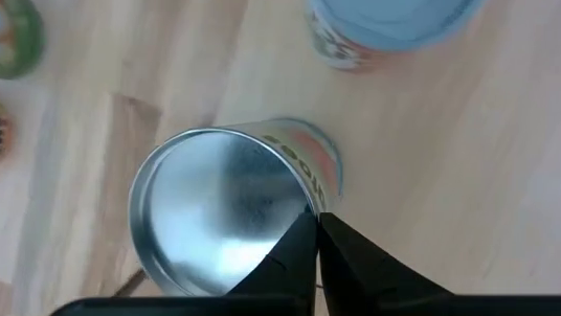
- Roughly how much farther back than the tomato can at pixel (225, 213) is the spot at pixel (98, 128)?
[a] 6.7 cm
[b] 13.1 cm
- b
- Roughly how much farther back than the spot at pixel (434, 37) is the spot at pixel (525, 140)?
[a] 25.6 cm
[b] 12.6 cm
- b
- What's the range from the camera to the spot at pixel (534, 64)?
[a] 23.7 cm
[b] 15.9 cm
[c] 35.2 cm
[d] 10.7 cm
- a
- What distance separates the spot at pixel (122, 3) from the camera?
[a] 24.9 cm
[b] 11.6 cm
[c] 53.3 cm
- a
